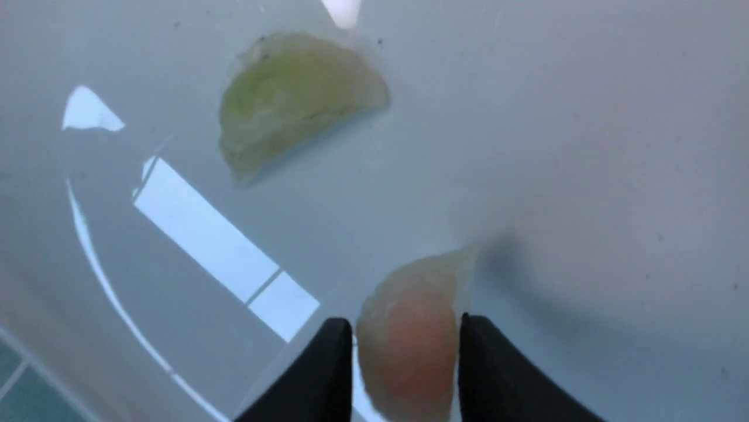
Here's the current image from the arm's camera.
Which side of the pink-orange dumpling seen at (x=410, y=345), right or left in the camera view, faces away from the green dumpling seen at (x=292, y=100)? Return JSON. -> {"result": "right"}
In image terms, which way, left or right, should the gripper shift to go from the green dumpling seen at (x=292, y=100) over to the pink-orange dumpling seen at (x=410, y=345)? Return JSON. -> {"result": "right"}
